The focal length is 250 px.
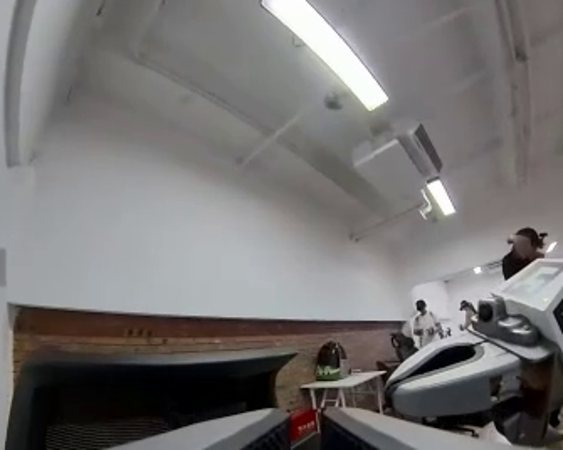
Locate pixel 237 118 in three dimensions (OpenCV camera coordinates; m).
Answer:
(-0.447, -1.091, 2.575)

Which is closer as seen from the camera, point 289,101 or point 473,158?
point 289,101

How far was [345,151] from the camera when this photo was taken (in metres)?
3.503

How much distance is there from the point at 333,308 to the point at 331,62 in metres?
2.864

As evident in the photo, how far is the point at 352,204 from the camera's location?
428.7 cm

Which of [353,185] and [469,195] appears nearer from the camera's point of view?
[353,185]

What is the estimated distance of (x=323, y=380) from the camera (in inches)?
100.70

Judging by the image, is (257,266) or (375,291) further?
(375,291)

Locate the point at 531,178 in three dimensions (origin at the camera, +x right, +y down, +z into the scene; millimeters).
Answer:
(5331, -1316, 4103)

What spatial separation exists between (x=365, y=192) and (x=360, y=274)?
1.443 meters

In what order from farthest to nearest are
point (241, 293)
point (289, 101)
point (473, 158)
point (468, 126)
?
point (473, 158) → point (468, 126) → point (289, 101) → point (241, 293)

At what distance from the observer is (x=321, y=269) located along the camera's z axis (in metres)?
3.493

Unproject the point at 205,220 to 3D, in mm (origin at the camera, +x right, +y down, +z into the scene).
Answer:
(-725, -52, 2433)

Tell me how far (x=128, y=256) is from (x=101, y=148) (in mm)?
963

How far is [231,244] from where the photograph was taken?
253.9 centimetres

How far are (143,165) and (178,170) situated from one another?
1.140 ft

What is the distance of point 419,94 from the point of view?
2.797 metres

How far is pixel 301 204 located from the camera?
378.5cm

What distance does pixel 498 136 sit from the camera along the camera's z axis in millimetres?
3427

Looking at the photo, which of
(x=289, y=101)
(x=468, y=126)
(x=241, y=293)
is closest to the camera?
(x=241, y=293)

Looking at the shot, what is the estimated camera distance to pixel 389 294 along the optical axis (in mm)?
4844

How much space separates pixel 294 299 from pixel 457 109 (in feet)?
11.183

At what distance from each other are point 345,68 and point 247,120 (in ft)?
3.612
